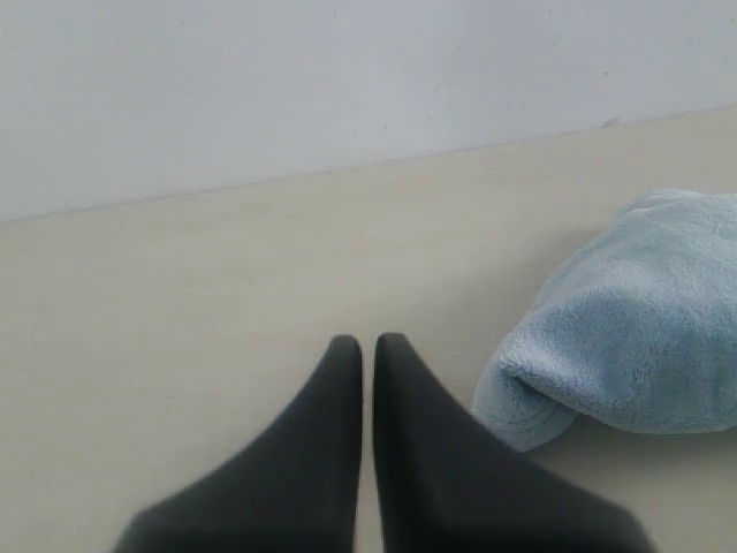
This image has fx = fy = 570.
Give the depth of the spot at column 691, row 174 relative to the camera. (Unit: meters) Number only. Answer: 0.567
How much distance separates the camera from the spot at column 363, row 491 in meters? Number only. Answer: 0.320
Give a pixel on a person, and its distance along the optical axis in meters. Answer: No person in this image
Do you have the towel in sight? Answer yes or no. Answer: Yes
